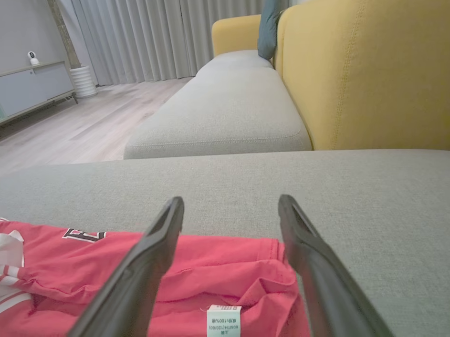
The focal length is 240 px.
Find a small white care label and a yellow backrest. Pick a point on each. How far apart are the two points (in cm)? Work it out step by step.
Small white care label: at (221, 316), depth ≈ 17.6 cm
Yellow backrest: at (381, 59), depth ≈ 45.0 cm
Offset across the image ≈ 46.0 cm
Depth offset = 45.0 - 17.6 = 27.4 cm
Total distance = sqrt(offset across the image^2 + depth offset^2) = sqrt(46.0^2 + 27.4^2) = 53.5 cm
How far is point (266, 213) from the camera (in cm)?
30.6
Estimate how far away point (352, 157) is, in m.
0.426
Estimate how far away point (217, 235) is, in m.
0.257
